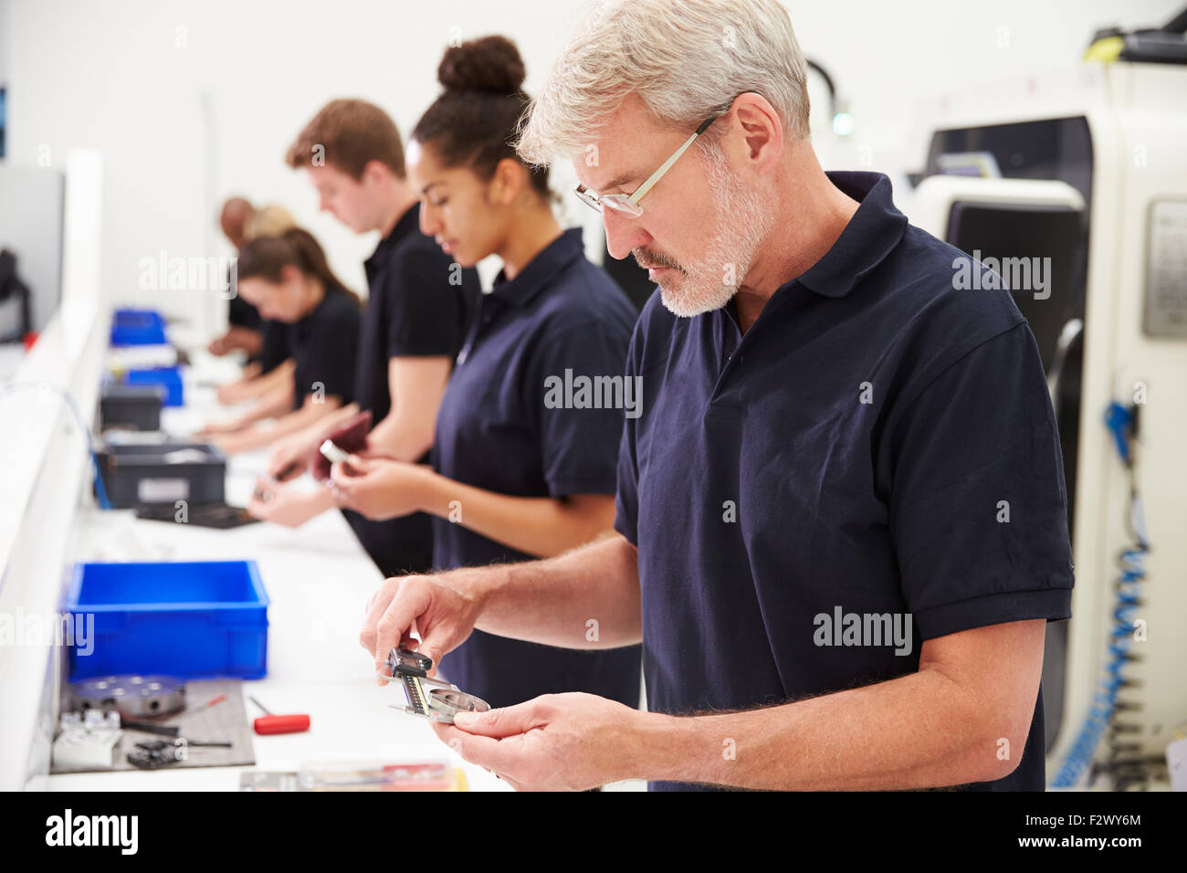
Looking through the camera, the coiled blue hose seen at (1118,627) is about 2.857 m away.
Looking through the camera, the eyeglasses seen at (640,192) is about 1.582 m away.
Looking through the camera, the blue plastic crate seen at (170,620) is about 2.112 m away.
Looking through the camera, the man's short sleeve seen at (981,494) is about 1.458 m away.
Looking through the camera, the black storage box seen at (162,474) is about 3.061 m away.
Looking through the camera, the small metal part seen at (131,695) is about 2.013 m away.
